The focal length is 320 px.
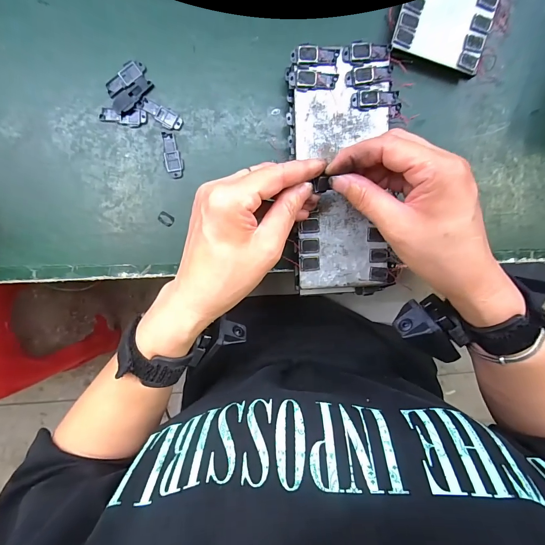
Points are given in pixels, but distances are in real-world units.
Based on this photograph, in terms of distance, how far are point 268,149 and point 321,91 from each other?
0.07 meters

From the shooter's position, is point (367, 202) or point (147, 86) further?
point (147, 86)

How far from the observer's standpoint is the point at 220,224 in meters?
0.20

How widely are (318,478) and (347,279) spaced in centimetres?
15.8

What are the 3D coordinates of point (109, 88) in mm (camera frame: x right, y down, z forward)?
(-143, -162, 281)

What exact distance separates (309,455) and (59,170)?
0.31 metres

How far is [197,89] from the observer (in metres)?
0.29

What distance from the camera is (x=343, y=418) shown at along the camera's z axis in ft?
0.73

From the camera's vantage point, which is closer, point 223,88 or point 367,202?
point 367,202

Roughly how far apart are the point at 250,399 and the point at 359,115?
0.818 ft

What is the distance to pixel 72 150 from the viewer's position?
0.29m

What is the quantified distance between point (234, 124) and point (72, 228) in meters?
0.18

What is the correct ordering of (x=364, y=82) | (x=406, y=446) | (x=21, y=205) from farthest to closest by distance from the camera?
(x=21, y=205), (x=364, y=82), (x=406, y=446)

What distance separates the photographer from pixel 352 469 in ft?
0.65

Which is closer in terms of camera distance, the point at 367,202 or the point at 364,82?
the point at 367,202

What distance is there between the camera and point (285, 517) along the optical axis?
17.1 cm

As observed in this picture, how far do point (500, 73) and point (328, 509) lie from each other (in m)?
0.39

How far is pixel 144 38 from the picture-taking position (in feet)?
0.91

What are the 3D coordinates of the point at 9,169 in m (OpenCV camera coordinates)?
(-0.237, -0.093, 0.289)

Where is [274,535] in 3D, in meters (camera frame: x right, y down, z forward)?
(0.001, 0.135, 0.163)

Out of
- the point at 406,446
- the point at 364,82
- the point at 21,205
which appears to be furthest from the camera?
the point at 21,205

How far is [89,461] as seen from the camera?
0.844ft

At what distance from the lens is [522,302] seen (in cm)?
22.1
